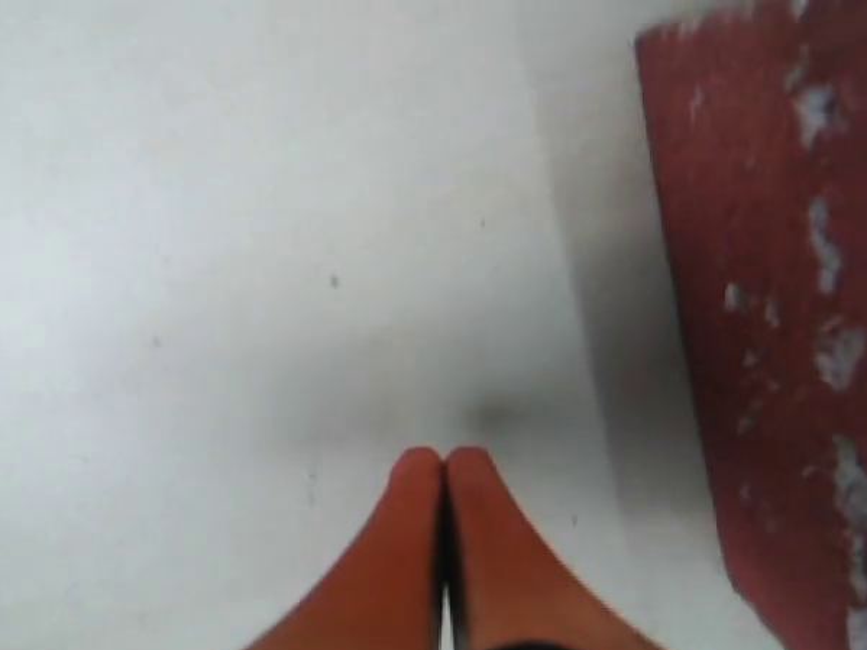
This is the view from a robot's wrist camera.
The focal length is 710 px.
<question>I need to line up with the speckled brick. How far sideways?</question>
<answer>right 1.7 in</answer>
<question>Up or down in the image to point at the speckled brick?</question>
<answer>up</answer>
